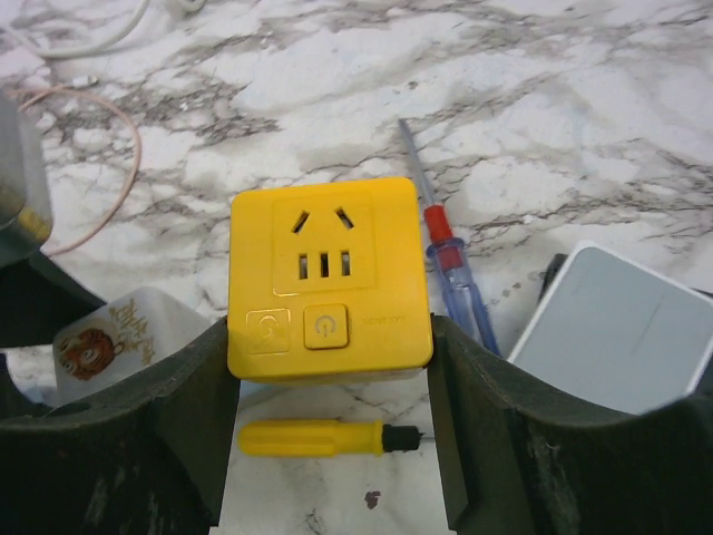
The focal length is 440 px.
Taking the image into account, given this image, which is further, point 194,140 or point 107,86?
point 107,86

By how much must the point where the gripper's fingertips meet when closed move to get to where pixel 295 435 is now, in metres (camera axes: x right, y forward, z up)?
(-0.029, 0.085, -0.069)

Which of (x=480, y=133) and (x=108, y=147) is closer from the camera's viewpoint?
(x=480, y=133)

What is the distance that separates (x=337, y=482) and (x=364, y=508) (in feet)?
0.066

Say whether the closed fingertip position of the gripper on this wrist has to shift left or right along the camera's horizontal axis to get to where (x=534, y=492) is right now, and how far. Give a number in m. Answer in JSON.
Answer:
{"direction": "right", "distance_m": 0.032}

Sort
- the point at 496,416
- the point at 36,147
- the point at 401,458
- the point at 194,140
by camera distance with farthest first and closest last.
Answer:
the point at 194,140 > the point at 401,458 > the point at 36,147 > the point at 496,416

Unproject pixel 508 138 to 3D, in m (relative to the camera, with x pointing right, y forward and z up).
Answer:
(0.100, 0.293, 0.089)

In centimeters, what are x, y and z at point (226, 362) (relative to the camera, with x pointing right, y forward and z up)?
(-3.7, 12.2, -2.6)

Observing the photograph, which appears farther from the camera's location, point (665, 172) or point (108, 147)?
point (108, 147)

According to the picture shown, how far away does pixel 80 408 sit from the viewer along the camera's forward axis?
2.98 inches

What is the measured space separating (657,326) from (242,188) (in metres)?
0.264

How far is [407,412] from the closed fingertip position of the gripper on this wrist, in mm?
116

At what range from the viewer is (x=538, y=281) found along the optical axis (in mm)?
257

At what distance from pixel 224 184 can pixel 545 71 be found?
0.801 ft

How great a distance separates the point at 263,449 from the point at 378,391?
0.070 meters

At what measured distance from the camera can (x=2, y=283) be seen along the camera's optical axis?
172 mm

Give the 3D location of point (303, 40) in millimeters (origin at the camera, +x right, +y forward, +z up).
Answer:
(-46, 357, 189)

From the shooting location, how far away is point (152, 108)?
36.0cm

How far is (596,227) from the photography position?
0.262m

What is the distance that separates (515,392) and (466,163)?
0.769 feet

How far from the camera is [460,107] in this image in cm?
30.8

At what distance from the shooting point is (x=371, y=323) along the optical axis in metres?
0.121

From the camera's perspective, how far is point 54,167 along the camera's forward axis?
35.6 centimetres

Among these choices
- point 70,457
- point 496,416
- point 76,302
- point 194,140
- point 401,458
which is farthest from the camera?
point 194,140

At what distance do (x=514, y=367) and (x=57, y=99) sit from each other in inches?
17.76

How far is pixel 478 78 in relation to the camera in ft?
1.032

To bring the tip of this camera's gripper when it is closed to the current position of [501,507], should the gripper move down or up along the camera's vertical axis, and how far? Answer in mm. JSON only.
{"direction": "down", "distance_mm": 23}
